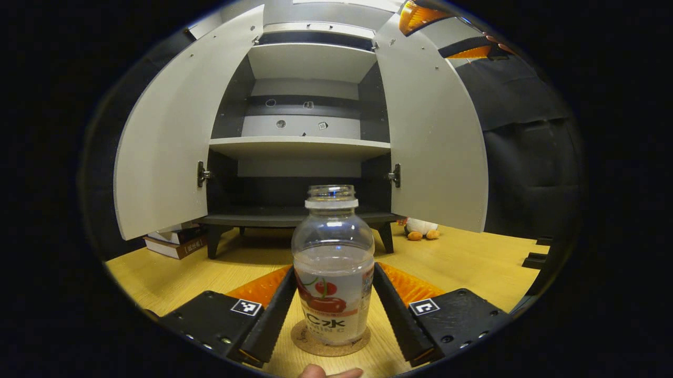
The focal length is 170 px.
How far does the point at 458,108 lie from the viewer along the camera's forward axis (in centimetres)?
19.7

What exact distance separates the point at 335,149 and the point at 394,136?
0.522 ft

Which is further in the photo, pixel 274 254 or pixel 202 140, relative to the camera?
pixel 274 254

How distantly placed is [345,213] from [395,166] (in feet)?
1.08

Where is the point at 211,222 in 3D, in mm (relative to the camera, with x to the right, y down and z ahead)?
(-290, 77, 296)

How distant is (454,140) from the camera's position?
0.736 ft

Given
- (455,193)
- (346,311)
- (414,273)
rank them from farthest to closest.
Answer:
(414,273) → (455,193) → (346,311)

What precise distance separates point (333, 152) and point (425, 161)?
267mm

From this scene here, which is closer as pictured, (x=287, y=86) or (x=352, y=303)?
(x=352, y=303)

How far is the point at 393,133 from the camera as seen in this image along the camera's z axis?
1.348 ft

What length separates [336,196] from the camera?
0.11m

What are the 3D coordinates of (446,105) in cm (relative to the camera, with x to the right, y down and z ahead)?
(19.0, -17.7, 21.9)

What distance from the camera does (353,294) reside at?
0.319ft

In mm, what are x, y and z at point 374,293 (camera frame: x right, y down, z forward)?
(64, 216, 261)

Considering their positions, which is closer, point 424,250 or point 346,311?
point 346,311

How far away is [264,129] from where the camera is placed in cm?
57.2

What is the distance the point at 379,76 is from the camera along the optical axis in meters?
0.44

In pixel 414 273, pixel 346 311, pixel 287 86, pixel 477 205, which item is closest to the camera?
pixel 346 311

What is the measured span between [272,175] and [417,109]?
0.52 meters

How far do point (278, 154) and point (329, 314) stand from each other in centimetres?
48.6

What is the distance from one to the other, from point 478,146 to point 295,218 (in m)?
0.40

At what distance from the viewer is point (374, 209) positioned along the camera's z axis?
19.64 inches

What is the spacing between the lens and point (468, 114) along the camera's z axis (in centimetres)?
18.0
